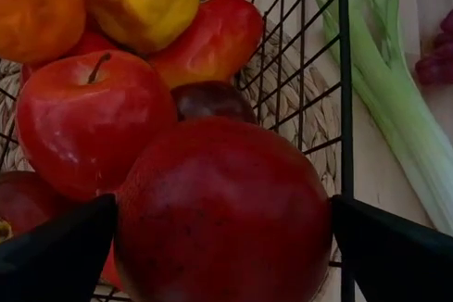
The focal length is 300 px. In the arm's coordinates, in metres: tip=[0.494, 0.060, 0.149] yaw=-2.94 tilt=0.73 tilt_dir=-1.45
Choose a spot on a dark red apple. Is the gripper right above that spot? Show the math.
Dark red apple: at (221, 224)
Going straight down, the gripper lands at: (228, 210)
Error right in the image ≈ -0.006 m
Error up in the image ≈ -0.008 m
Image right, in the arm's axes = (cos(yaw), sin(yaw)) = (cos(-2.94), sin(-2.94)) = (-0.980, -0.200)
Image up, in the arm's axes = (-sin(yaw), cos(yaw)) = (0.200, -0.980)
Move = error right * image right + error up * image up = -0.006 * (-0.980, -0.200) + (-0.008) * (0.200, -0.980) = (0.004, 0.009) m
New position = tip + move = (0.494, 0.060) + (0.004, 0.009) = (0.498, 0.069) m
Distance to move = sqrt(0.004^2 + 0.009^2) = 0.010 m
Lined up (within 0.02 m)? 0.010 < 0.02, so yes
